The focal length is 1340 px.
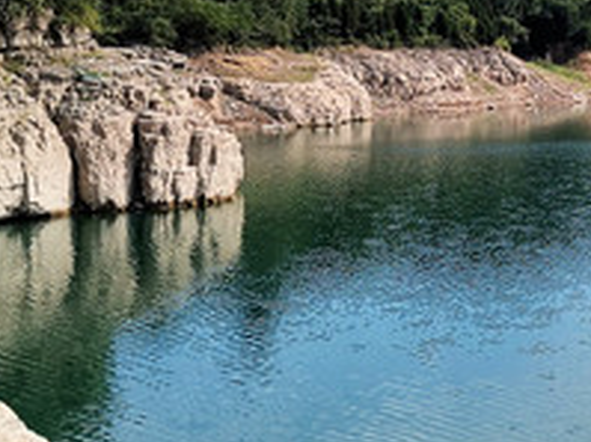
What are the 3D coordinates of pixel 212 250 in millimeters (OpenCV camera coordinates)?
(-3122, 1195, 54748)

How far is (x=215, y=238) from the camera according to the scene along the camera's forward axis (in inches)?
2263

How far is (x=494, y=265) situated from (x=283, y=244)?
9.86 metres

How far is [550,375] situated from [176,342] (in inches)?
444

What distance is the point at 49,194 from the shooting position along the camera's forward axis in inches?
2388

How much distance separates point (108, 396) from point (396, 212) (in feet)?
101

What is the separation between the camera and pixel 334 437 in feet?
98.5

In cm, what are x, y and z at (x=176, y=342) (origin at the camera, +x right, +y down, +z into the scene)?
(-326, 349, 3968)

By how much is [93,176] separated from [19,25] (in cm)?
757

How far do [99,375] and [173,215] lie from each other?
27.1 meters

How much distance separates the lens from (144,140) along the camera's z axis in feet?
209

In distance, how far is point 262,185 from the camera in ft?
245

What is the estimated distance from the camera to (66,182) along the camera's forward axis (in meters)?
61.6

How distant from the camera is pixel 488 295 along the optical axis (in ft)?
145

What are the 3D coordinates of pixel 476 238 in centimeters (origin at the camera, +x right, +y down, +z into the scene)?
(748, 74, 5552)

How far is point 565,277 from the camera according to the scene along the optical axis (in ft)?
154

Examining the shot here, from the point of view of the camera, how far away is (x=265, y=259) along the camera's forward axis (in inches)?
2065
